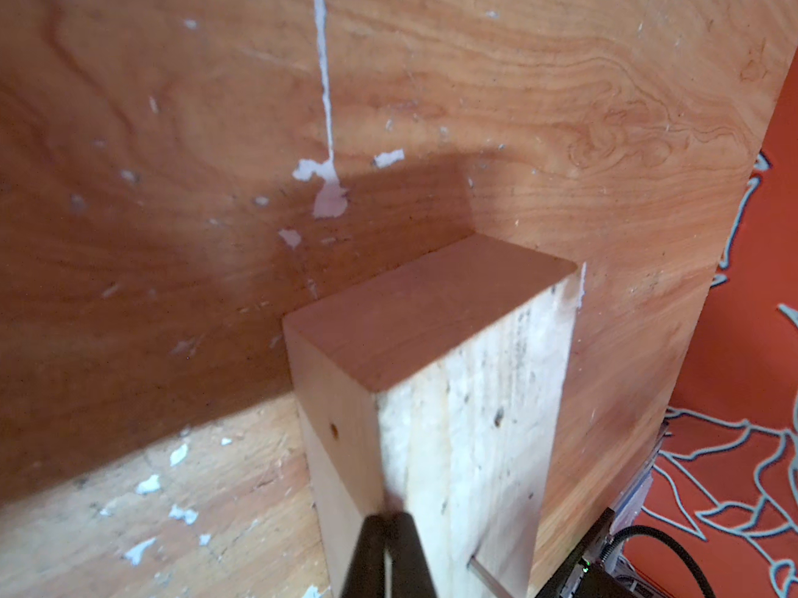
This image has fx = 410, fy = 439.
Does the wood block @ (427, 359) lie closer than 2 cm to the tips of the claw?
No

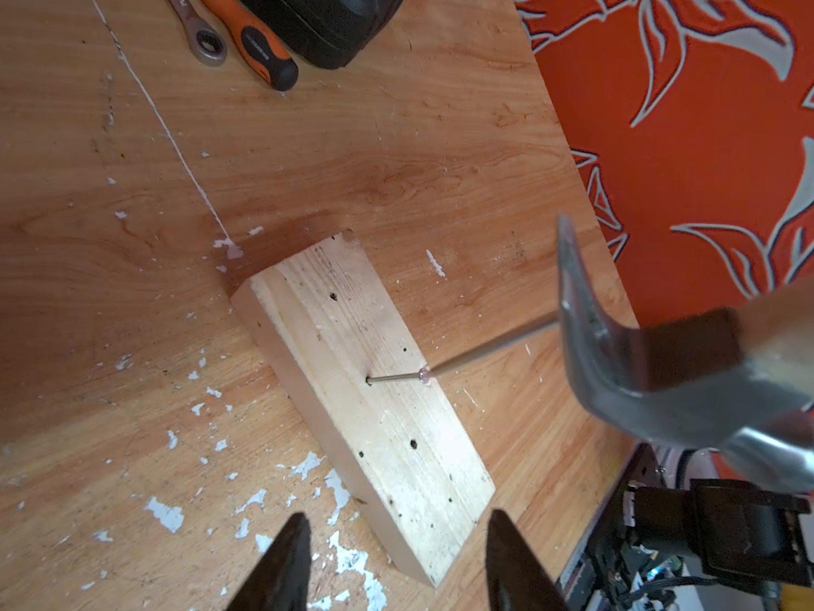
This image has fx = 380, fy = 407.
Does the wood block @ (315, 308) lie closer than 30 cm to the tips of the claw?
Yes

